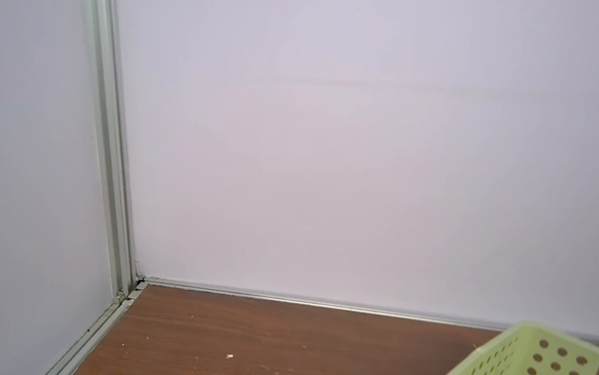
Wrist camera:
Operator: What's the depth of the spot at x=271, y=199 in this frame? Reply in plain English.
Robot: Relative to the camera, the spot at x=271, y=199 sits at a depth of 20.9 inches.
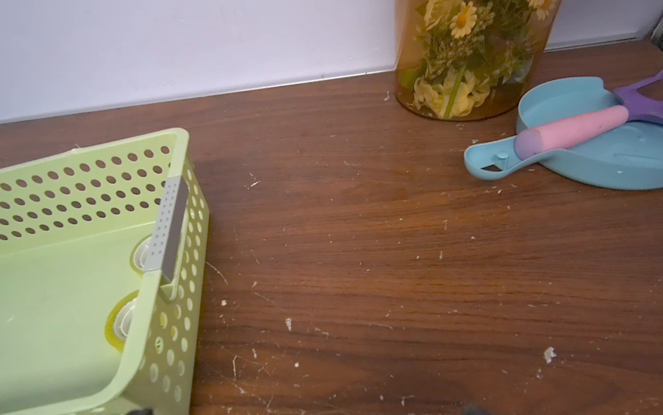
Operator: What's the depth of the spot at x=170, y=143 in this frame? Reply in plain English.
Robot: Relative to the camera, the spot at x=170, y=143 sits at a depth of 11.3 inches.
